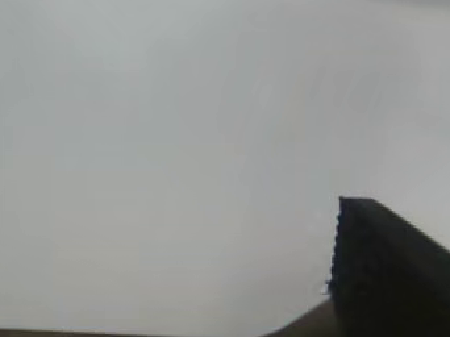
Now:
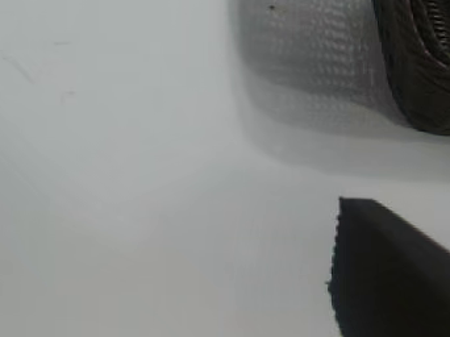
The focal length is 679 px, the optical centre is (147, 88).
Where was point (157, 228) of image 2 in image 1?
[163, 64]
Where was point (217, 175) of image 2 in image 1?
[237, 0]
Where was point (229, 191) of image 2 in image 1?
[250, 20]
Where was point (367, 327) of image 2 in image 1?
on the gripper
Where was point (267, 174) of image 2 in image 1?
out of view
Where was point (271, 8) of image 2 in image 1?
out of view
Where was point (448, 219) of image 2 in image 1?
out of view
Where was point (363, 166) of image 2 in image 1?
out of view
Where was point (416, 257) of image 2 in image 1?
on the gripper
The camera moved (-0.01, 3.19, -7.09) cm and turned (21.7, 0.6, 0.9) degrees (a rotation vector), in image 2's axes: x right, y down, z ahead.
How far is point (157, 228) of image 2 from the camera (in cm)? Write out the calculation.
In image 1: (163, 64)
Lens distortion: small
Corrected for the turn = (163, 64) rotated by (-21.7, -0.6, -0.9) degrees = (158, 331)
Parallax in y = 331 - 228 = 103 px
Pixels from centre = 331 - 88 = 243 px
Depth = (focal length · move down - pixels from centre · move ahead) / parallax = (679 · 3.19 - 243 · (-7.09)) / 103 = (2166.01 - (-1722.87)) / 103 = 3888.88 / 103 = 37.8 cm
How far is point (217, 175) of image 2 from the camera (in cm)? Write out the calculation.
In image 1: (237, 0)
Lens distortion: small
Corrected for the turn = (237, 0) rotated by (-21.7, -0.6, -0.9) degrees = (232, 260)
Parallax in y = 260 - 175 = 85 px
Pixels from centre = 260 - 88 = 172 px
Depth = (focal length · move down - pixels from centre · move ahead) / parallax = (679 · 3.19 - 172 · (-7.09)) / 85 = (2166.01 - (-1219.48)) / 85 = 3385.49 / 85 = 39.8 cm
